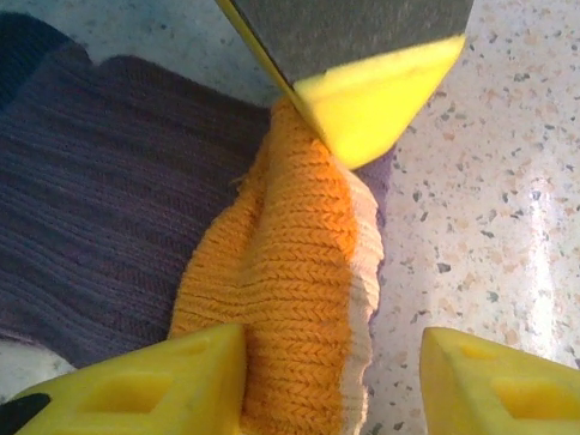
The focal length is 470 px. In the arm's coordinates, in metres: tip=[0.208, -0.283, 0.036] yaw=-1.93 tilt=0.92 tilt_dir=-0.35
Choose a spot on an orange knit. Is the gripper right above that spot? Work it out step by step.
Orange knit: at (284, 265)
Where the gripper would land: (332, 352)
Error right in the picture ≈ -0.010 m
Error up in the picture ≈ 0.015 m
Picture right, in the arm's axes = (cos(yaw), sin(yaw)) = (cos(-1.93), sin(-1.93)) = (-0.352, -0.936)
Picture up, in the arm's axes = (-sin(yaw), cos(yaw)) = (0.936, -0.352)
Move = error right * picture right + error up * picture up = -0.010 * (-0.352, -0.936) + 0.015 * (0.936, -0.352) = (0.018, 0.004) m
Target = tip + move = (0.208, -0.283) + (0.018, 0.004) = (0.226, -0.279) m
Distance to move = sqrt(0.018^2 + 0.004^2) = 0.018 m
Lined up (within 0.02 m)? 0.018 < 0.02, so yes
